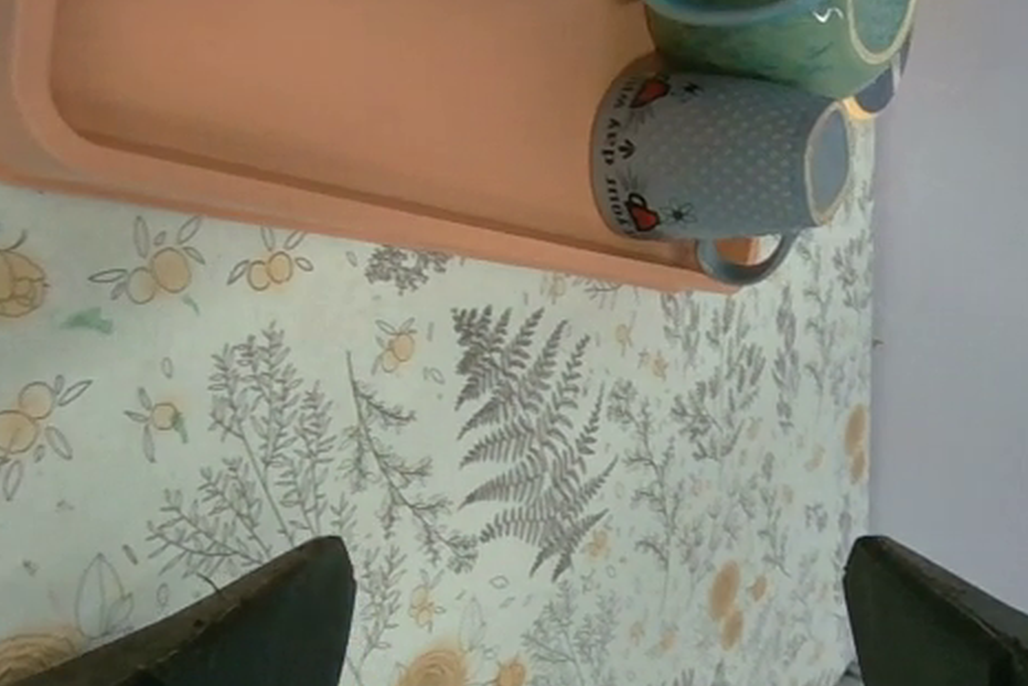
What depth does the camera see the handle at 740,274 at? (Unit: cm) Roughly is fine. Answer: 44 centimeters
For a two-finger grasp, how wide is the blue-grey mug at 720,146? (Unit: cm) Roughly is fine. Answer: 10 centimeters
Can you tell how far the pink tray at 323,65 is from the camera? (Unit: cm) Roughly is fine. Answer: 28 centimeters
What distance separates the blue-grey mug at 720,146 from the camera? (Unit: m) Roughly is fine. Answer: 0.36 meters
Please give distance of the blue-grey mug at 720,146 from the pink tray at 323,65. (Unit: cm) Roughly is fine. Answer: 15 centimeters
